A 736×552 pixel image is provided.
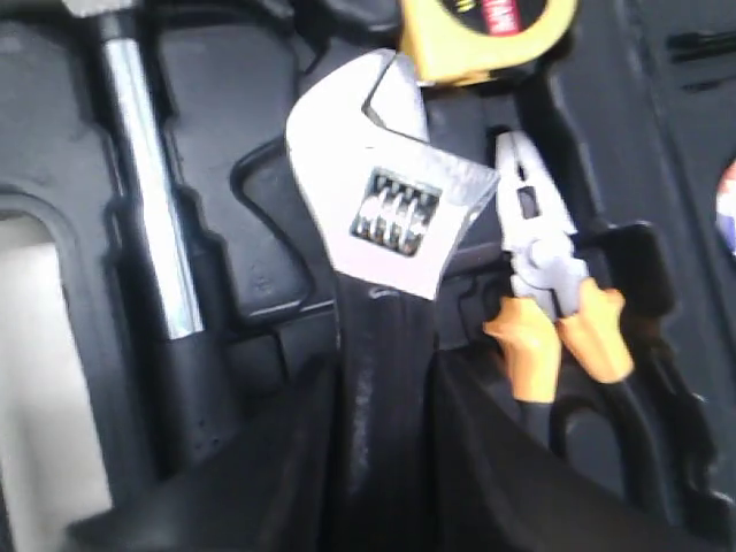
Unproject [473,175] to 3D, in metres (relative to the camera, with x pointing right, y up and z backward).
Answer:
(0.024, 0.017, -0.127)

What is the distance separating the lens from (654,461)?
193mm

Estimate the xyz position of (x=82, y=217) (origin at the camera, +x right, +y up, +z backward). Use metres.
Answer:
(-0.075, 0.009, -0.151)

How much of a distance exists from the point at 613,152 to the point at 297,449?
15.7 centimetres

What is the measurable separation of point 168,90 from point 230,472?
12.8 cm

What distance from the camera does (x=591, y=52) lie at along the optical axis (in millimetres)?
192

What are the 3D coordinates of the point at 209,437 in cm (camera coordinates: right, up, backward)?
(-4.3, -5.0, -15.5)

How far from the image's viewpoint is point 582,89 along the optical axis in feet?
0.625

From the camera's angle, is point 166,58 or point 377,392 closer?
point 377,392

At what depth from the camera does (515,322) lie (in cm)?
18.9

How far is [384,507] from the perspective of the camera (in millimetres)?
102

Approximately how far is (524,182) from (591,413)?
0.081 meters

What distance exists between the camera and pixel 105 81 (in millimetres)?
163

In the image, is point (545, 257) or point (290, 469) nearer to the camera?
point (290, 469)

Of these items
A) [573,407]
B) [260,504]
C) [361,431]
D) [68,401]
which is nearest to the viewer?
[260,504]

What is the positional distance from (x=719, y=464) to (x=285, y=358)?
14.7 cm

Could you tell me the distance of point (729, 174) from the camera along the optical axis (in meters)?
0.204

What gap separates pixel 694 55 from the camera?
19.7 cm

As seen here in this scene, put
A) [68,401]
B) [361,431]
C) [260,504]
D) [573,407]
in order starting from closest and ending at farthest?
[260,504] → [361,431] → [68,401] → [573,407]

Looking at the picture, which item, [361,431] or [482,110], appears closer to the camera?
[361,431]

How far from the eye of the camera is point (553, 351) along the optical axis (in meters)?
0.187

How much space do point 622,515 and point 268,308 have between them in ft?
0.386

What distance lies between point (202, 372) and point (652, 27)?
0.183 m
